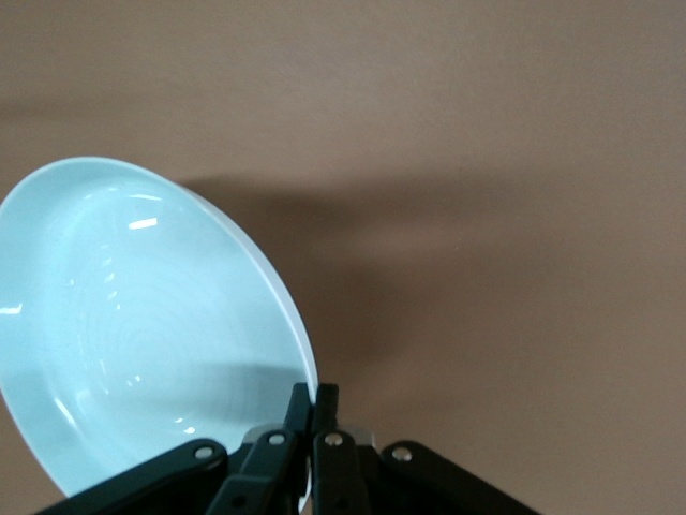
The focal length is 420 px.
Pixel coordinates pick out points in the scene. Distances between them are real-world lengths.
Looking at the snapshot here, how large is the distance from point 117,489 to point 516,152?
0.26 m

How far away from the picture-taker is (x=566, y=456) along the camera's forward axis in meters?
0.32

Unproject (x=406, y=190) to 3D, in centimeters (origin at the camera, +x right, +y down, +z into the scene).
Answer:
(3.9, -4.4, 26.6)

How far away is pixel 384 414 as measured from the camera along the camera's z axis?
31.4cm

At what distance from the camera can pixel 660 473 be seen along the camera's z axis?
32.5cm

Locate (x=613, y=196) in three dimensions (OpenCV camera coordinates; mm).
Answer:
(173, -40, 265)

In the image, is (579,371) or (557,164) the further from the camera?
(579,371)

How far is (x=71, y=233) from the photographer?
186 millimetres

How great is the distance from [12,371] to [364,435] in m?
0.18

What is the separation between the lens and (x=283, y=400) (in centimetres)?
18.1

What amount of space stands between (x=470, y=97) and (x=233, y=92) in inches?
5.65

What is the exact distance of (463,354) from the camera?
298mm

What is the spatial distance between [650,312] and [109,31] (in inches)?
15.52

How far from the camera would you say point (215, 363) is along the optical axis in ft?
0.62

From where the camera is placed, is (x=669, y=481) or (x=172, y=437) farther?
(x=669, y=481)

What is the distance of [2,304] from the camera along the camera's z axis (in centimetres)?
19.1

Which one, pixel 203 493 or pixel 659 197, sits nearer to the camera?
pixel 203 493

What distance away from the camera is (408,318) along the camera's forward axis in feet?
0.95

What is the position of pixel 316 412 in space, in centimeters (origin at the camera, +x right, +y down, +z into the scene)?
(-0.9, 5.0, 13.5)

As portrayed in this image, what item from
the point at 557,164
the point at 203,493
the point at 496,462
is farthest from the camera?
the point at 496,462

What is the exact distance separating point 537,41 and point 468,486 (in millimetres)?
245

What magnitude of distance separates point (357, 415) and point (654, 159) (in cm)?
26.5

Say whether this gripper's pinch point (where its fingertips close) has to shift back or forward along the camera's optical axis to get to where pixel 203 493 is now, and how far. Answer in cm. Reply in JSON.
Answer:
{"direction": "back", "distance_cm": 5.9}

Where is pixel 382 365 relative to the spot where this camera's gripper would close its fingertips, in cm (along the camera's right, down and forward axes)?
(3.7, 1.7, 13.8)

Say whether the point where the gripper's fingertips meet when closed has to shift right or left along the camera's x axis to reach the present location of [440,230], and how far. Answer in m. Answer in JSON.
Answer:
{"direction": "right", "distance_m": 0.073}

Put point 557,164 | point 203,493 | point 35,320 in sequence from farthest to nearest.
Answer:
point 557,164
point 35,320
point 203,493

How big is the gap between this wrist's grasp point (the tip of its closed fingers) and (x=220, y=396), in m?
0.06
